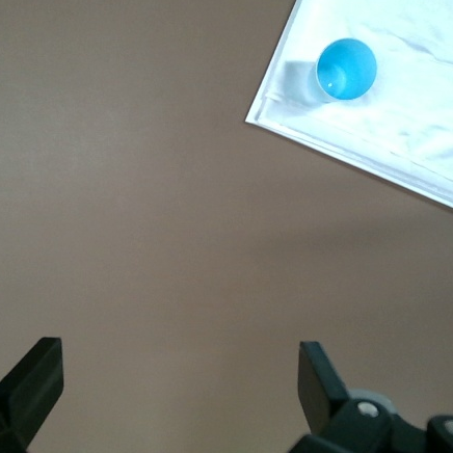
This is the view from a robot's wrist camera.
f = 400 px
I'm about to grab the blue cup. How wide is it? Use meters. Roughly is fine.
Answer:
Side to side, the width of the blue cup is about 0.07m.
